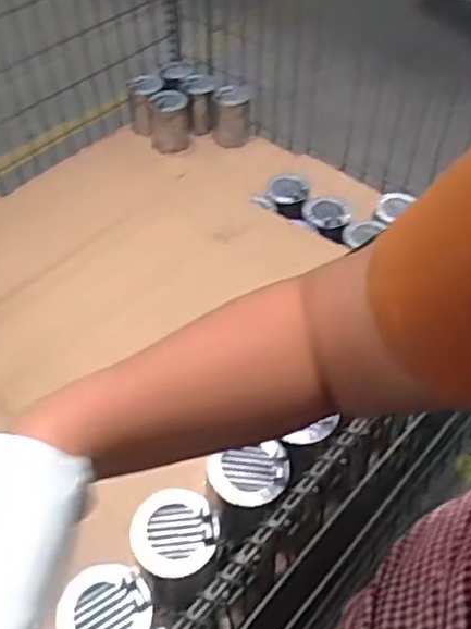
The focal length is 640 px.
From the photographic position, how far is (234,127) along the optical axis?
58.28 inches

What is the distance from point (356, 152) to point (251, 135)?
262mm

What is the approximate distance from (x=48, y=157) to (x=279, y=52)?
0.570m

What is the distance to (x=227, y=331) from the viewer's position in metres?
0.341

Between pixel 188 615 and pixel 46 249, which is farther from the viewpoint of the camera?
pixel 46 249

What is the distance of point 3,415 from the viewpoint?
2.966ft

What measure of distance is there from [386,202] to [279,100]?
47.0cm

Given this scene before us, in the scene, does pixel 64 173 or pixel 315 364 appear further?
pixel 64 173

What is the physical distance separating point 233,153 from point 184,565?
1007 mm

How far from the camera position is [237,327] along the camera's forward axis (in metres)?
0.344

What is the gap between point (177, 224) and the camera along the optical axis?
1143mm

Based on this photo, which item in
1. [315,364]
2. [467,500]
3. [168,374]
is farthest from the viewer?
[467,500]

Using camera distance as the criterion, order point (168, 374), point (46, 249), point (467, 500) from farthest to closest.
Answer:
point (46, 249)
point (467, 500)
point (168, 374)

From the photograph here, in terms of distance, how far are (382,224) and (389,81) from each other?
48.9cm

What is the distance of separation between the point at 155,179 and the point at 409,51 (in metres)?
0.778

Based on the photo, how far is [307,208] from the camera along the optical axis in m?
1.181

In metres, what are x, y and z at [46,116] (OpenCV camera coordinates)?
(-0.434, -0.454, 1.427)

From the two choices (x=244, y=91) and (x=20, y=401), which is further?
(x=244, y=91)

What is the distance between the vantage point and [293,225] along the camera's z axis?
1143 mm

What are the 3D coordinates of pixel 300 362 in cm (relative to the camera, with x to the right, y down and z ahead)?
(3.4, 2.5, 34.7)

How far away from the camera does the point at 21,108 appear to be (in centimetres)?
135.2

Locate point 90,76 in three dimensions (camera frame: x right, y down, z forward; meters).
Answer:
(-0.327, -0.538, 1.406)

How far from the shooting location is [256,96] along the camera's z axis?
144.7 cm
